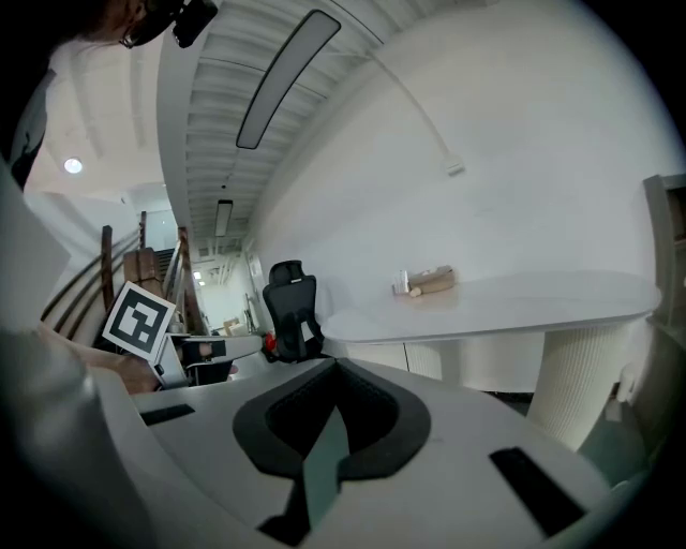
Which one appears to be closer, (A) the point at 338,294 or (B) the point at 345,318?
(B) the point at 345,318

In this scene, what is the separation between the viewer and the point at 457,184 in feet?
2.030

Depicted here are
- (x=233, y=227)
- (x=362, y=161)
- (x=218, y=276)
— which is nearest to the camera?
(x=362, y=161)

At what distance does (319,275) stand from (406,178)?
1.046m

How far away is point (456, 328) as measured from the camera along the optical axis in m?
0.320

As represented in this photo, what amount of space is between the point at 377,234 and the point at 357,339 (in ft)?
2.396

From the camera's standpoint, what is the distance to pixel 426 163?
0.694 meters

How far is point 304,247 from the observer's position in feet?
5.174

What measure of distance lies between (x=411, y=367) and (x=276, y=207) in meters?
2.176

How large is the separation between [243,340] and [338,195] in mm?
1204

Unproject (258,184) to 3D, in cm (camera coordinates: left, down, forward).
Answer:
(122.8, -135.7, 205.6)

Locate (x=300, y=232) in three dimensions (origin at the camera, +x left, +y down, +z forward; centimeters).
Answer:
(42.2, -45.5, 159.6)

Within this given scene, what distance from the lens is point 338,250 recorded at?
1.260 metres

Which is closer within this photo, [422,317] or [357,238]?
[422,317]

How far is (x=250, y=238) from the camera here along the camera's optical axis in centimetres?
290.8

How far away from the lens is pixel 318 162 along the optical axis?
1247 mm

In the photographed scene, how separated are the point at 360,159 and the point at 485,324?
3.765 feet

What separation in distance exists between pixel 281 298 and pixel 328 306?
47.6 centimetres

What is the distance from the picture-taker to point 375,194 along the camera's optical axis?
0.944 metres

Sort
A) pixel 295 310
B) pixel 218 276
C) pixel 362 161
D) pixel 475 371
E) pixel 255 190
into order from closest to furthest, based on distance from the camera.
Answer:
pixel 475 371
pixel 362 161
pixel 295 310
pixel 255 190
pixel 218 276

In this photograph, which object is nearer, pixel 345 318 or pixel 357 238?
pixel 345 318

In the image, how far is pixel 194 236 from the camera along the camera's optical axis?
2620 millimetres

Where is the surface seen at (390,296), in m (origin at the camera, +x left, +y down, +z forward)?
(-0.279, 0.114, 0.901)
